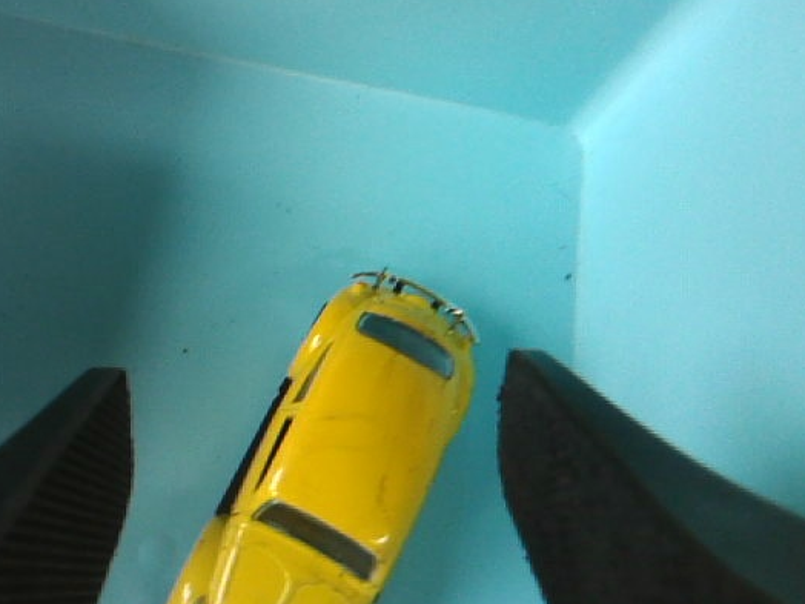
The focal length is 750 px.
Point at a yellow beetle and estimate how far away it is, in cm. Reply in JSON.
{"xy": [358, 451], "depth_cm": 18.5}
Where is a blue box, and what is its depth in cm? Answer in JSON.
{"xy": [198, 157], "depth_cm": 23.8}
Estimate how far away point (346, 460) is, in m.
0.184
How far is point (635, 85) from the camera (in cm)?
22.9
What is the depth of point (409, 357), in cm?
19.6
